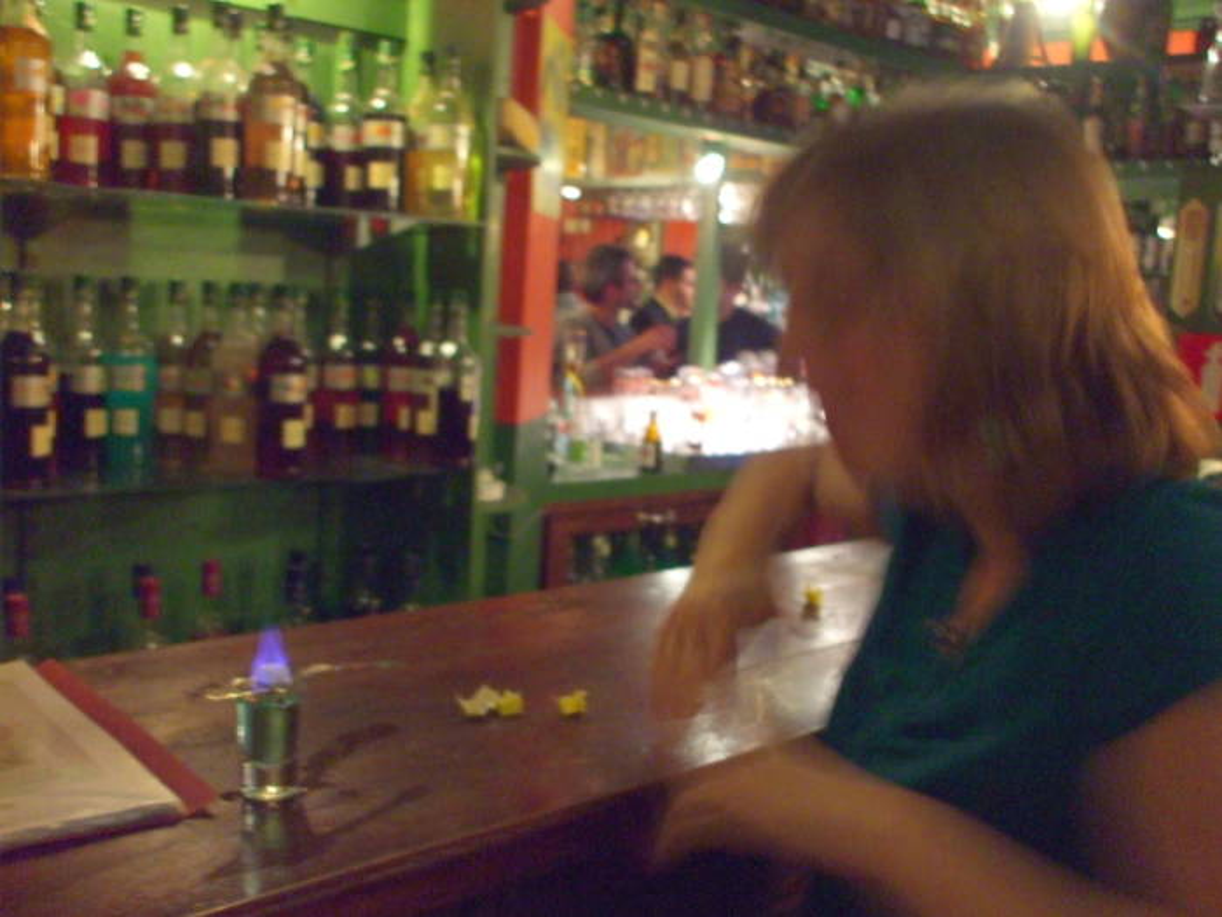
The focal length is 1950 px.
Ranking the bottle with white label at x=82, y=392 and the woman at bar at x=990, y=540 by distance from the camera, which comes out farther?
The bottle with white label
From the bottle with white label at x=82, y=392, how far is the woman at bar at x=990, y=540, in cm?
175.5 cm
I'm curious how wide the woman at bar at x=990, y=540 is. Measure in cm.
36.6 cm
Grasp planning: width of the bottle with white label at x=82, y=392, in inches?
2.6 in
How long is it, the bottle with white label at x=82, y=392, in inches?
11.6 in
